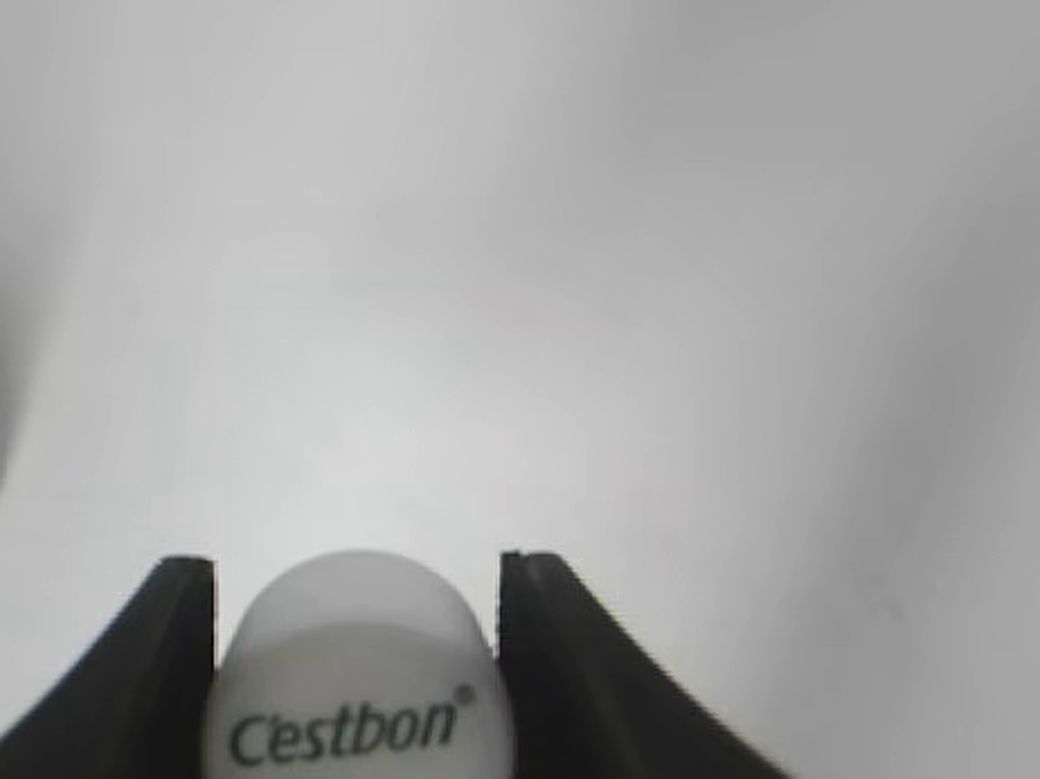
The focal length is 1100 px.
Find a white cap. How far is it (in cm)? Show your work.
Location: (361, 759)
Edges: (205, 728), (512, 728)
Size in the image = 512 − 205 = 307 px
Physical size ≈ 2.9 cm
Distance = focal length × physical size ÷ size in the image = 1100 × 2.9 ÷ 307 = 10.4 cm
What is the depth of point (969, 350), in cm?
26.4
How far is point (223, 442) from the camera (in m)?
0.296
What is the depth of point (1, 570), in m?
0.312
